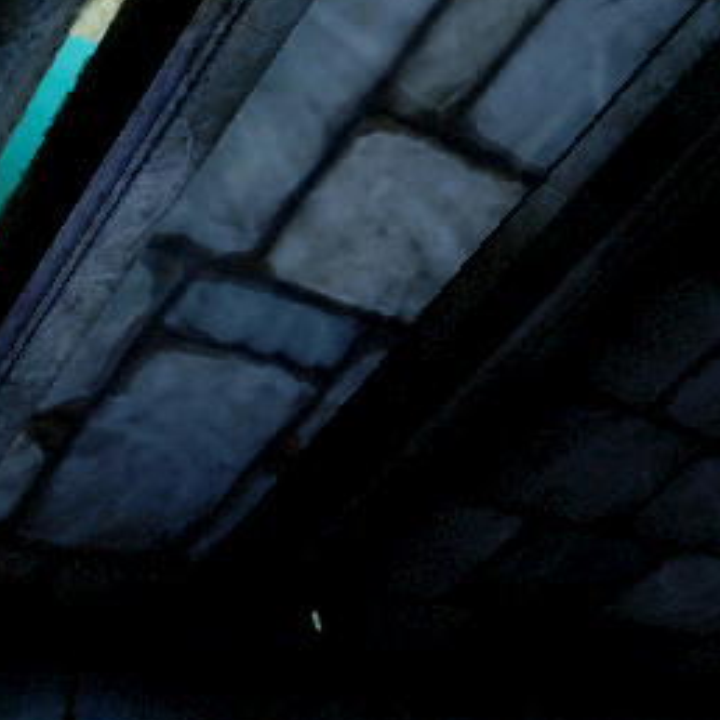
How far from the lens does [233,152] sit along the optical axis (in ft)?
5.02

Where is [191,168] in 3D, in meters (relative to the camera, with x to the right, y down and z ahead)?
(-0.27, -0.33, 1.52)

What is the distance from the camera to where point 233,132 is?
1.50 meters

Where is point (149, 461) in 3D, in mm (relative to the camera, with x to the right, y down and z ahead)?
(-442, 200, 2110)

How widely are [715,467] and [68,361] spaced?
5.85ft

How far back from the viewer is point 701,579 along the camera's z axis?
309 centimetres

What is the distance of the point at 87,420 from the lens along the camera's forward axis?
1984mm

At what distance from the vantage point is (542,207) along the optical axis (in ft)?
5.58

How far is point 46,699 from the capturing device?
241 centimetres

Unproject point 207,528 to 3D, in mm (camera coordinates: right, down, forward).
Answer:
(-345, 382, 2325)

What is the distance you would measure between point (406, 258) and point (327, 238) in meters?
0.17

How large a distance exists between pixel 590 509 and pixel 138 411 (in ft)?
4.34

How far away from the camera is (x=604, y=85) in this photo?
1.52m

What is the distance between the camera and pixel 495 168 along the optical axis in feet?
5.36

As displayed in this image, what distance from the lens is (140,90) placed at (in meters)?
1.49
